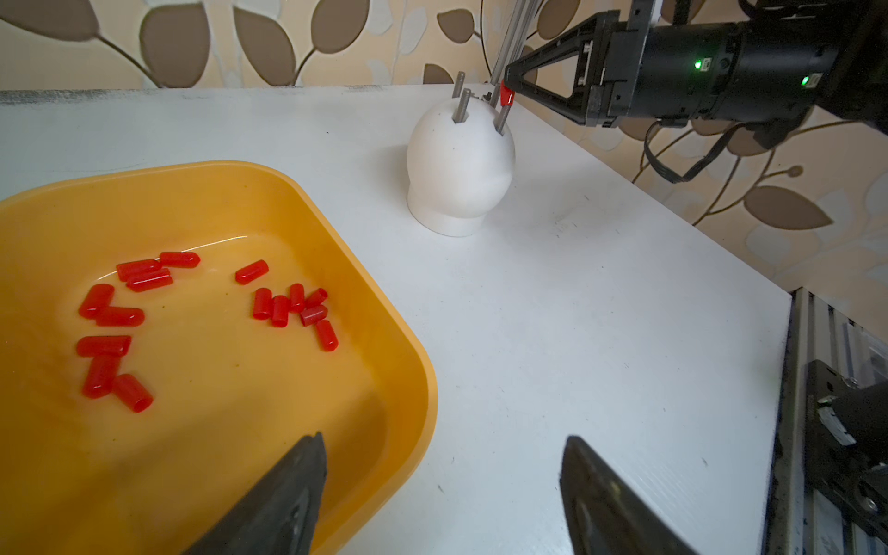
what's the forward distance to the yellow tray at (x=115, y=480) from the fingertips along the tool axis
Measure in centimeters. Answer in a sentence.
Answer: That'd be 3.5 cm.
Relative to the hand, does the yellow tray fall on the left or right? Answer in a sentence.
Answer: It's left for the yellow tray.
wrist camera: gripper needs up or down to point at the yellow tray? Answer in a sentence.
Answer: Move down in the image.
